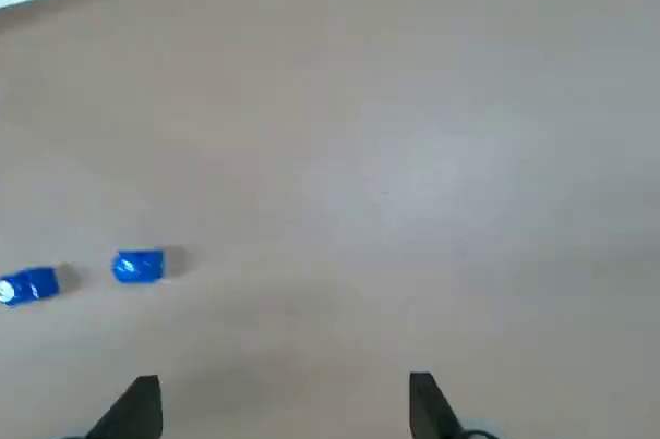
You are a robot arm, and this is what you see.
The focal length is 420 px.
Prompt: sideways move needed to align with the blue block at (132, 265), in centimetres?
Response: Left by 16.1 cm

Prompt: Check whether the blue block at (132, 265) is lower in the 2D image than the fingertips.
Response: No

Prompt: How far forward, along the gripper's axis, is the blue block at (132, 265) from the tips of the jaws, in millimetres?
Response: 239 mm

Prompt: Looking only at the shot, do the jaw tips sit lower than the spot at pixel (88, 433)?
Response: No

